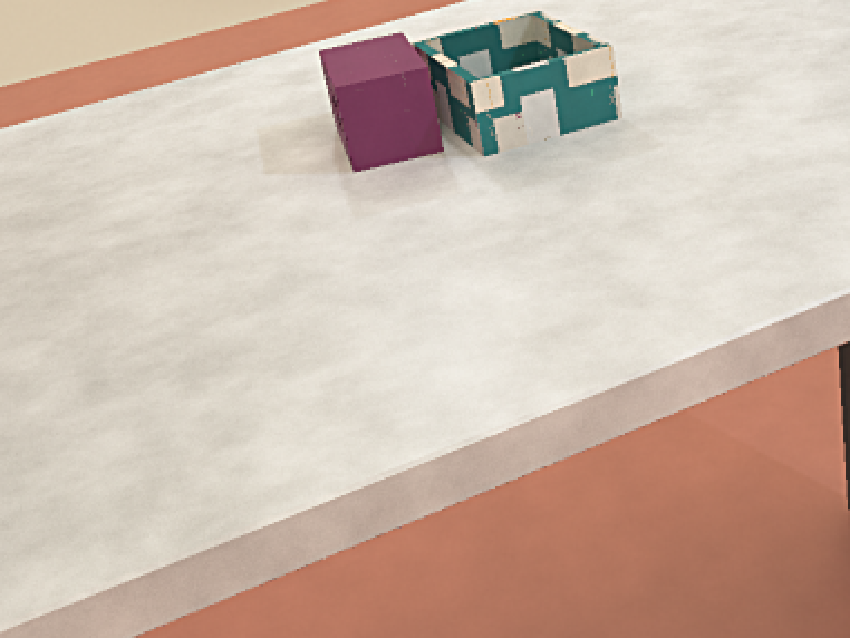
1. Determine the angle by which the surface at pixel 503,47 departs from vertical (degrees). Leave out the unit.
0
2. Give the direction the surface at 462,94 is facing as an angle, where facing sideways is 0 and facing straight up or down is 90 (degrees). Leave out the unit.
1
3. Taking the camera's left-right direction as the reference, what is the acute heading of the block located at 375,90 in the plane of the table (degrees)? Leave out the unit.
80
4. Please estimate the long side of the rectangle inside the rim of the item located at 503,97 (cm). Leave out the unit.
12.9
